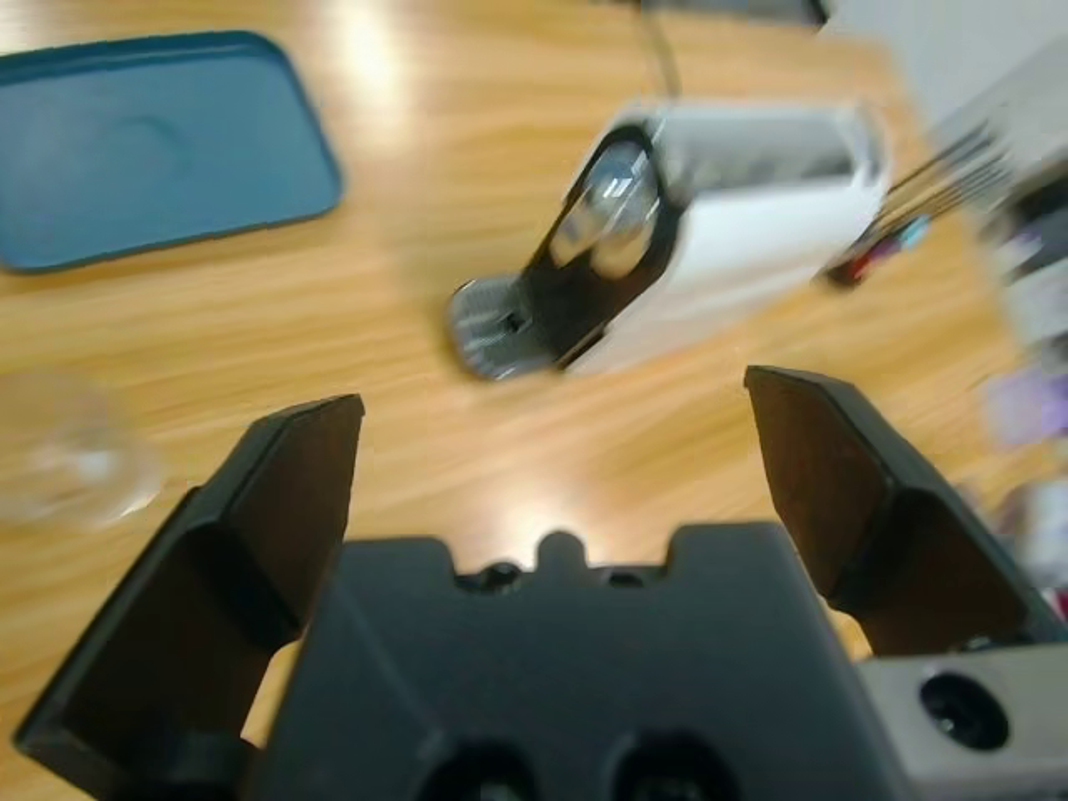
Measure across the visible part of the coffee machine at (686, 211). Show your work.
Physical span ≈ 33.5 cm
Edge pixels: (451, 336), (867, 116)
Span in pixels = √((867 - 451)² + (336 - 116)²) = 471 px
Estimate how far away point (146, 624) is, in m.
0.06
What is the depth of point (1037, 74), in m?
1.41
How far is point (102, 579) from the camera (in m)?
0.29
